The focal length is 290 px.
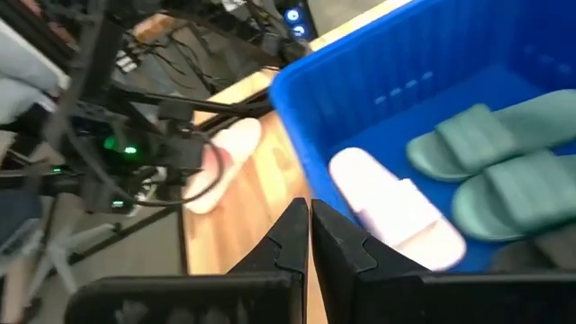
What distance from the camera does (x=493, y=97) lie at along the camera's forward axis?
523 mm

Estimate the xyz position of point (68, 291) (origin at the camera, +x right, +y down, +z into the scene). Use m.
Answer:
(-1.326, 0.792, 1.764)

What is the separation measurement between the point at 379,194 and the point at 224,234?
31.1cm

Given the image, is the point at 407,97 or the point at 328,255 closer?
the point at 328,255

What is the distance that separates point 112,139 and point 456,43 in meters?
0.570

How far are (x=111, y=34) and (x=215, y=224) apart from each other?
14.82 inches

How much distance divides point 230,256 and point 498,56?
2.029 feet

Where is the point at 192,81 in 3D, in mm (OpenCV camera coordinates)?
(-578, -478, 1775)

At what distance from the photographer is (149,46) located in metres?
1.583

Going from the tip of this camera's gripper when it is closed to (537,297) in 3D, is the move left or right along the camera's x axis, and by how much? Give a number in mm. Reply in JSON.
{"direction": "right", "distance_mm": 22}

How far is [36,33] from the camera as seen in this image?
471 millimetres

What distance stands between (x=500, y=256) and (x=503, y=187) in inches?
3.40

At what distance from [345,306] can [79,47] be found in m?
0.457

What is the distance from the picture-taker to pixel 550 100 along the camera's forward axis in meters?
0.442

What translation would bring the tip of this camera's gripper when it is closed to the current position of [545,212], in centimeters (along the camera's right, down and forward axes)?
(29.5, 4.4, 23.5)

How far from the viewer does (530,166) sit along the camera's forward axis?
37.3 centimetres

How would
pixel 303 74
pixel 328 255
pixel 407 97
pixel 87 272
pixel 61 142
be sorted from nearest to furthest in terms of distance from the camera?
pixel 328 255
pixel 61 142
pixel 303 74
pixel 407 97
pixel 87 272

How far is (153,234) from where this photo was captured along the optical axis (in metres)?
1.805

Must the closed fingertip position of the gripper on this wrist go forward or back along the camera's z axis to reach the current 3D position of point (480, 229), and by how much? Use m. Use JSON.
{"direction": "forward", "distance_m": 0.275}

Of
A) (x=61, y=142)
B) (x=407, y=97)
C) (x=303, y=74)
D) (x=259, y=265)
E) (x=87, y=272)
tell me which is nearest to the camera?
(x=259, y=265)

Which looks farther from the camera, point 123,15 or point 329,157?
point 329,157

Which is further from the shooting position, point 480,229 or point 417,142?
point 417,142

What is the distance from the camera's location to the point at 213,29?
506 mm

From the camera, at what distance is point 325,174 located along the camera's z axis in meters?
0.330

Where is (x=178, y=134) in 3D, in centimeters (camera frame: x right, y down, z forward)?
(-19.4, -4.6, 52.3)

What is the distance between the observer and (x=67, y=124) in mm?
356

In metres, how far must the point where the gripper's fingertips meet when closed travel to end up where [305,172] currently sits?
0.229
